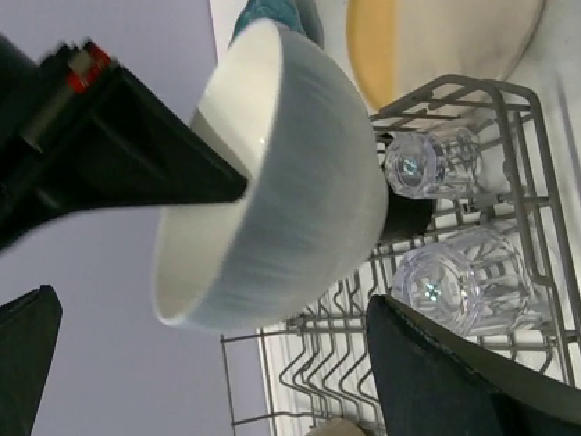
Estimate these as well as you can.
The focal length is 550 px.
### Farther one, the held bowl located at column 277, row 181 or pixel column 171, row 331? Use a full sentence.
Of the pair the held bowl located at column 277, row 181 and pixel column 171, row 331, the one farther out is pixel column 171, row 331.

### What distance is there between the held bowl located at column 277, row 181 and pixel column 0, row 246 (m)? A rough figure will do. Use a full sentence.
The 3D distance between the held bowl located at column 277, row 181 and pixel column 0, row 246 comes to 0.14 m.

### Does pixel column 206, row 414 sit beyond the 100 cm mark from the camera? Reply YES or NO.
NO.

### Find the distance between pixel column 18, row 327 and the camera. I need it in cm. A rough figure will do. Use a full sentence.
Seen from the camera, pixel column 18, row 327 lies at a depth of 12 cm.

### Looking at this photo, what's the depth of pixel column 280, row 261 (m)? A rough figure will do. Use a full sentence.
Along the camera's viewing axis, pixel column 280, row 261 is 0.17 m out.

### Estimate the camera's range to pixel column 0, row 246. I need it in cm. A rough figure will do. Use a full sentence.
Pixel column 0, row 246 sits 22 cm from the camera.

